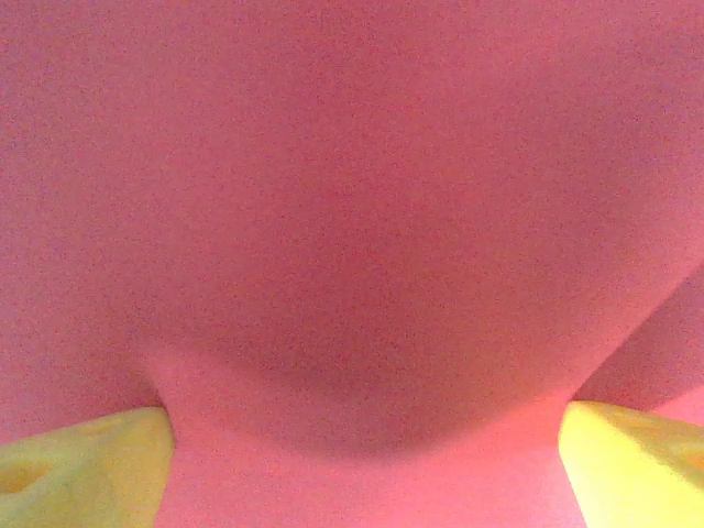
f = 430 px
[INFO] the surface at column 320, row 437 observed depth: 9.2 cm
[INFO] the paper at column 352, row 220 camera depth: 7.2 cm
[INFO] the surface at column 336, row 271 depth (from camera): 7.6 cm
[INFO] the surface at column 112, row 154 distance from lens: 6.8 cm
